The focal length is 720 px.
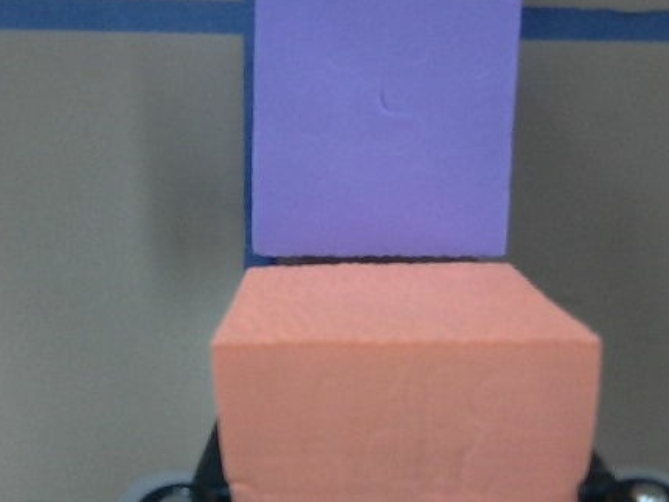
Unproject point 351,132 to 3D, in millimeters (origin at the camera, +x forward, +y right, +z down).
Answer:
(149, 4, -24)

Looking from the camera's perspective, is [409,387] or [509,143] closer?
[409,387]

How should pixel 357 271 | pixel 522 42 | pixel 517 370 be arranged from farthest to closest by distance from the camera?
pixel 522 42 > pixel 357 271 > pixel 517 370

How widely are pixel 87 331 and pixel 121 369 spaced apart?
15 millimetres

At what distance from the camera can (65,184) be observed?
0.702ft

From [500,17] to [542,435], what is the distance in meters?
0.08

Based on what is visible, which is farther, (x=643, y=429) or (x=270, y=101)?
(x=643, y=429)

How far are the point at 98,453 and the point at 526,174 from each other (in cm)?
15.5

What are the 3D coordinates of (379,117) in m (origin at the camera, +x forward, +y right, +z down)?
(0.148, 0.009, -0.027)

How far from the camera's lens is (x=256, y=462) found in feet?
0.37

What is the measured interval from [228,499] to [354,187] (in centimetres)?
6.7

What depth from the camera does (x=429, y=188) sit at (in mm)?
150

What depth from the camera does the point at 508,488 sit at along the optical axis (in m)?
0.11

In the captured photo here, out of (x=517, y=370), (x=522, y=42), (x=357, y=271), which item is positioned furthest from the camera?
(x=522, y=42)

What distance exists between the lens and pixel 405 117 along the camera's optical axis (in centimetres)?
14.8

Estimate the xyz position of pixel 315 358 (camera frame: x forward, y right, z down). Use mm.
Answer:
(109, -3, 16)

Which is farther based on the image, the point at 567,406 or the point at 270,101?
the point at 270,101

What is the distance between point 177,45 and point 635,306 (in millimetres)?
158

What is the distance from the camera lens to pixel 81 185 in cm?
21.4

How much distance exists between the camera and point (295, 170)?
150mm

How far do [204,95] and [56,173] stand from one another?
5.0cm

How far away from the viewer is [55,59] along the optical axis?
0.21m

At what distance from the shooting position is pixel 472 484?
113 mm
